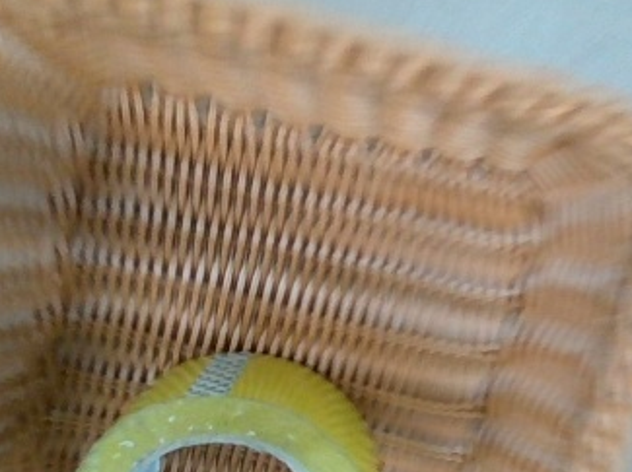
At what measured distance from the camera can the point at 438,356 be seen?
29.0 cm

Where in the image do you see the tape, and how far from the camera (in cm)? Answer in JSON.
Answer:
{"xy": [265, 395], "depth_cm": 25.4}

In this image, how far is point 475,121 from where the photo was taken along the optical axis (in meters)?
0.234

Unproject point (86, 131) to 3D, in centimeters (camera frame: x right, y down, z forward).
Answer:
(-8.2, -3.7, 29.1)

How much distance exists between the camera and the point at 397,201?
28.2cm

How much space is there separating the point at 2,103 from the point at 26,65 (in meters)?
0.015

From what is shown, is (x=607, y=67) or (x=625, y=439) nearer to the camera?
(x=625, y=439)

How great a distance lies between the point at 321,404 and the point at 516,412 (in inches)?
2.78

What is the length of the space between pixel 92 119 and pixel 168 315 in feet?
0.251

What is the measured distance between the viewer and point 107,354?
0.304 meters

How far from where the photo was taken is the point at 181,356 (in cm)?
30.1

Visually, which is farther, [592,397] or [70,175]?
[70,175]

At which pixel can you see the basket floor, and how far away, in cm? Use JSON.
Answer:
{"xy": [284, 247], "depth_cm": 29.0}

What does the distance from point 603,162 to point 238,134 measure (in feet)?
0.430

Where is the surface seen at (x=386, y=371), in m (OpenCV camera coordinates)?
(0.028, 0.054, 0.293)

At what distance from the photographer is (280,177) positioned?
0.937 ft

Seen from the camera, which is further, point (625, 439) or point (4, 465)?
point (4, 465)

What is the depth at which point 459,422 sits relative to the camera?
0.956 ft

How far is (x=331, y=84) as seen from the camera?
0.242 metres
